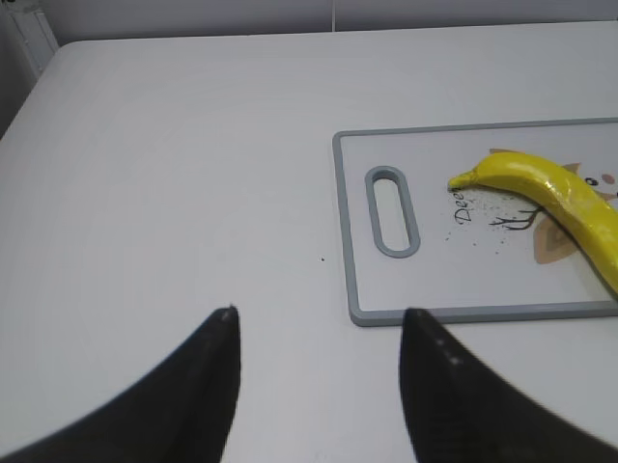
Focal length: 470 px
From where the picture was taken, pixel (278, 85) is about 586 mm away.
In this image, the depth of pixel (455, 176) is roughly 465 mm.
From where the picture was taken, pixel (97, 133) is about 542 mm away.
